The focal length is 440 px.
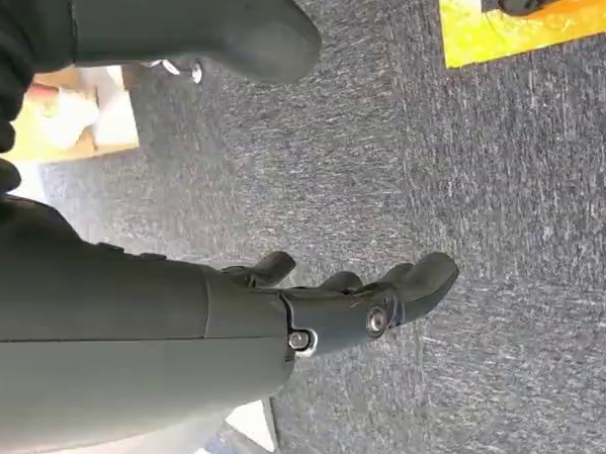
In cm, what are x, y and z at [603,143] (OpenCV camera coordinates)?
(35.8, -10.1, 49.5)

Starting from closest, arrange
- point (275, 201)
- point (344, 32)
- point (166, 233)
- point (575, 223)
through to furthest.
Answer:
point (575, 223), point (344, 32), point (275, 201), point (166, 233)

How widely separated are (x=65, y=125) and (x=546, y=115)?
4.523 ft

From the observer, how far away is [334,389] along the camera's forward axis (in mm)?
1007

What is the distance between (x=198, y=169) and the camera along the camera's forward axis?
121.8 centimetres

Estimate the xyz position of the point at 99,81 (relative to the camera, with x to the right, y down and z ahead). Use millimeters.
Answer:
(-645, -464, 1442)

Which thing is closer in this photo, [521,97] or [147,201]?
[521,97]

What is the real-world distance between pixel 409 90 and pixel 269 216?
0.468 meters

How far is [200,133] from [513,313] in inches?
34.44

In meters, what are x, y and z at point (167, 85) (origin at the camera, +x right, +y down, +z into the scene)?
(-0.373, -0.392, 1.243)

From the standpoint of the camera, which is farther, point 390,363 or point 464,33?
point 390,363

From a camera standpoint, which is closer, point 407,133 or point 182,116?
point 407,133

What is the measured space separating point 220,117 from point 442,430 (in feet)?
2.781

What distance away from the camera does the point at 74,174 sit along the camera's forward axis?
2.058 meters

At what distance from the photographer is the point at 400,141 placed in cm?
71.1

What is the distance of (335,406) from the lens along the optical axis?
3.346 ft

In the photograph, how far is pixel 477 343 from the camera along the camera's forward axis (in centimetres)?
69.1

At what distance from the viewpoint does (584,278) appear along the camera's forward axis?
0.546 metres

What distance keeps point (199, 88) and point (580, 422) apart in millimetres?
1055

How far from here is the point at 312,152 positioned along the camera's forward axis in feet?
2.865

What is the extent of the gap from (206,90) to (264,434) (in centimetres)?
97.8

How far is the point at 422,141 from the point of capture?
681 mm

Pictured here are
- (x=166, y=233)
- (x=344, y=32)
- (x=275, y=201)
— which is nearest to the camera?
(x=344, y=32)
